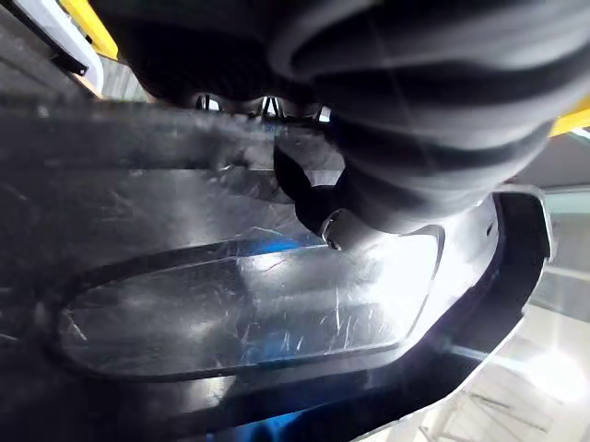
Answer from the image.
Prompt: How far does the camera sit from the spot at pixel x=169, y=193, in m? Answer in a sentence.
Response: Judging by eye, the spot at pixel x=169, y=193 is 0.095 metres from the camera.

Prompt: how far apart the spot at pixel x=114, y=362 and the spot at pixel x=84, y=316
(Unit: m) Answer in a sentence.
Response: Going straight from the spot at pixel x=114, y=362 to the spot at pixel x=84, y=316 covers 0.022 metres.

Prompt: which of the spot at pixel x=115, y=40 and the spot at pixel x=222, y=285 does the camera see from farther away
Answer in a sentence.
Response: In this photo, of the spot at pixel x=115, y=40 and the spot at pixel x=222, y=285, the more distant one is the spot at pixel x=222, y=285.

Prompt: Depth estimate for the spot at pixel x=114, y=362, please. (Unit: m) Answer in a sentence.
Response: The range from the camera to the spot at pixel x=114, y=362 is 0.107 metres.

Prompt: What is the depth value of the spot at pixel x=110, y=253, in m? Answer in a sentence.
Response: The distance between the lens and the spot at pixel x=110, y=253 is 0.095 metres.

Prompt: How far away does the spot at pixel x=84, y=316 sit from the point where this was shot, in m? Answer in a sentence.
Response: The scene depth at the spot at pixel x=84, y=316 is 0.098 metres.

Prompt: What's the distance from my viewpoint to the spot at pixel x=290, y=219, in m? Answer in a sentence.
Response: Judging by eye, the spot at pixel x=290, y=219 is 0.113 metres from the camera.

